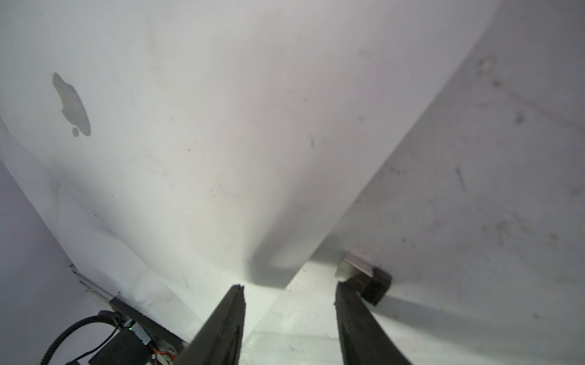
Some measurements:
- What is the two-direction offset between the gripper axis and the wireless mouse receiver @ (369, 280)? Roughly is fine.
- 33 mm right, 14 mm up
